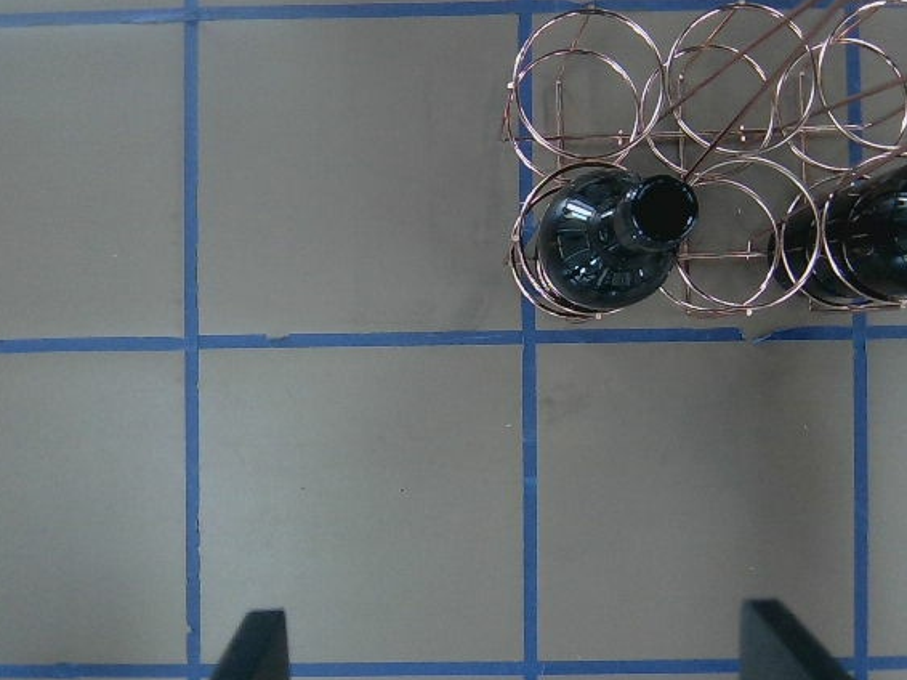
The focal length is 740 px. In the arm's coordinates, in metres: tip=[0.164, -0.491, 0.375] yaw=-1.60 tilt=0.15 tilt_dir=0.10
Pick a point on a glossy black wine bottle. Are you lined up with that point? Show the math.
Glossy black wine bottle: pixel (598, 238)
Spot straight below the gripper: (483, 454)
Offset right in the image ≈ 0.053 m
Offset up in the image ≈ 0.120 m
Image right, in the arm's axes = (cos(yaw), sin(yaw)) = (cos(-1.60), sin(-1.60)) = (-0.029, -1.000)
Image up, in the arm's axes = (-sin(yaw), cos(yaw)) = (1.000, -0.029)
Move = offset right × image right + offset up × image up = 0.053 × (-0.029, -1.000) + 0.120 × (1.000, -0.029) = (0.118, -0.056) m
Goal = tip + move = (0.164, -0.491) + (0.118, -0.056) = (0.282, -0.547) m
Distance to move = √(0.118² + (-0.056)²) = 0.131 m
Lined up (within 0.02 m)? 0.131 ≥ 0.02, so no
